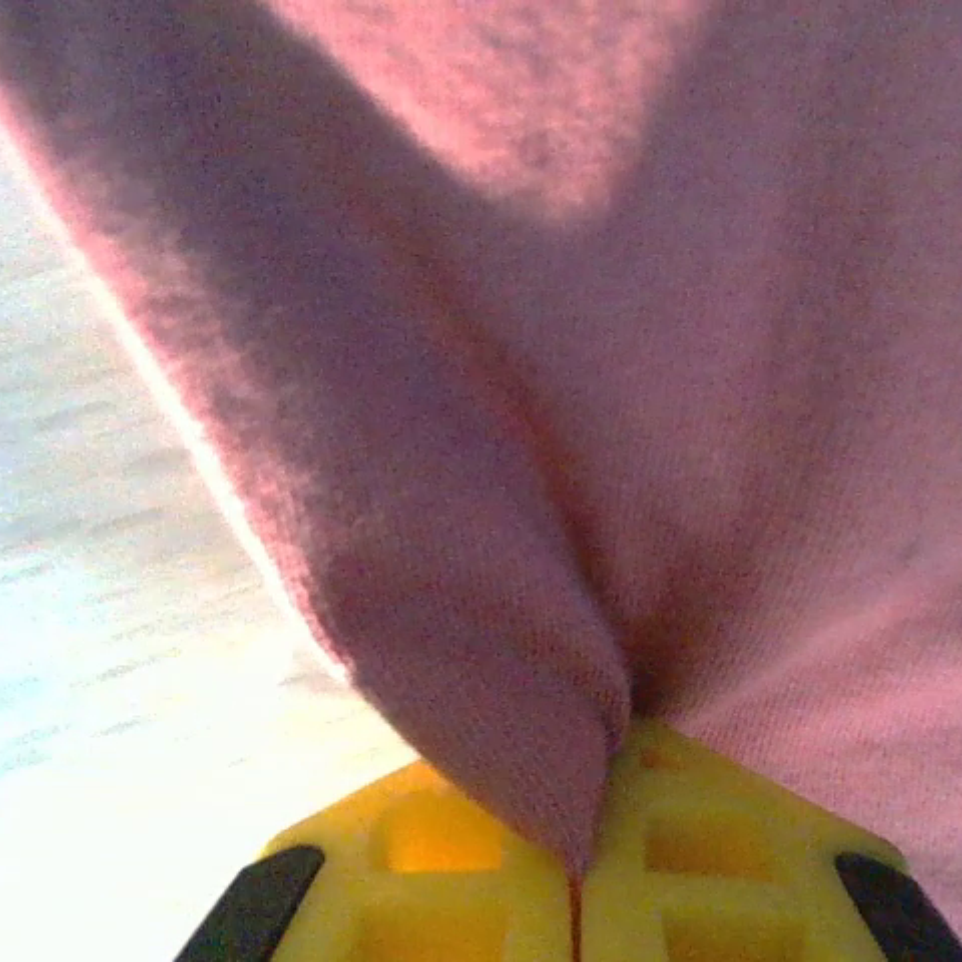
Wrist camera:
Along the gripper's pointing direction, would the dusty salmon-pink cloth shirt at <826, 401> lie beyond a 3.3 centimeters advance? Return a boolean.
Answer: false
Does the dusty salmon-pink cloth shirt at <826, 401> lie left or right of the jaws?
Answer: right
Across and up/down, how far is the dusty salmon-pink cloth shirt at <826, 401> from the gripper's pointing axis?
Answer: 2.7 centimeters right / 4.1 centimeters up
